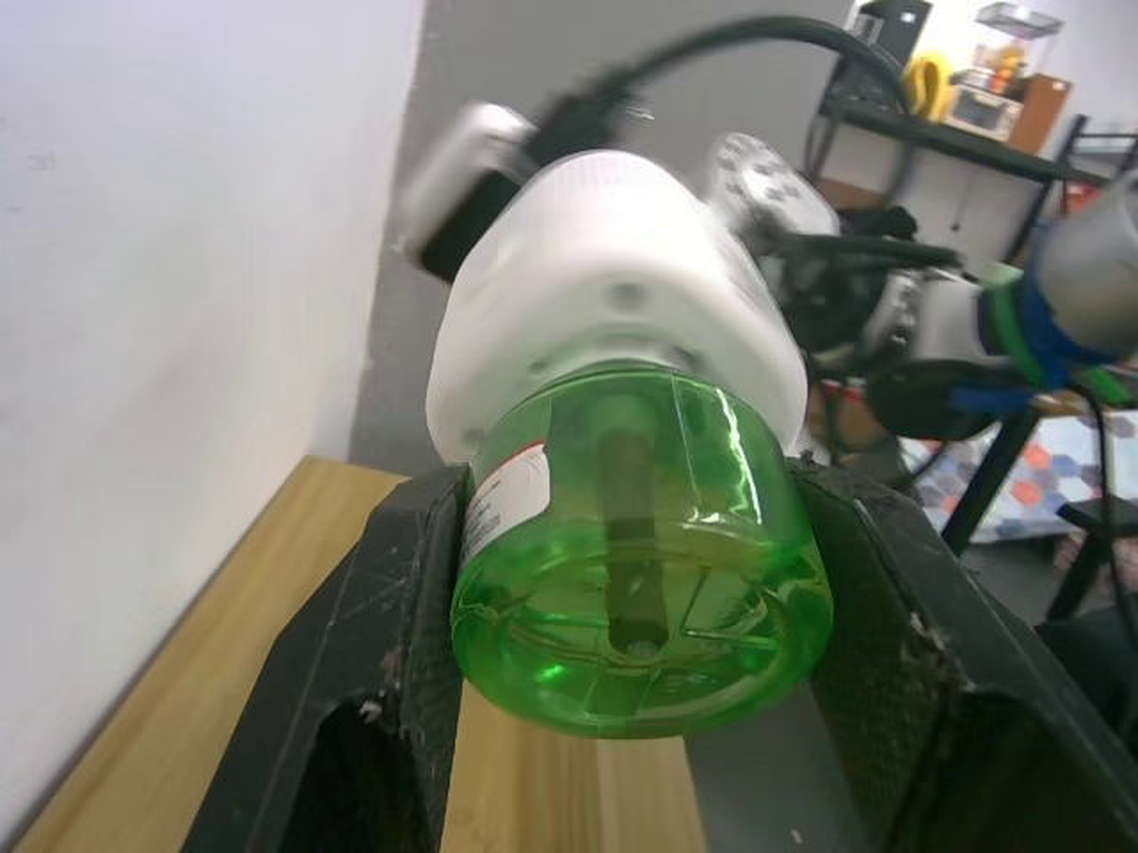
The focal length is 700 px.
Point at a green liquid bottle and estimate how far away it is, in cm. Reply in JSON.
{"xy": [642, 594], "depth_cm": 7.0}
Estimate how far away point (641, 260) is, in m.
0.09
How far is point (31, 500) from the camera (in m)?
0.23
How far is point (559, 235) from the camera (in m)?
0.10
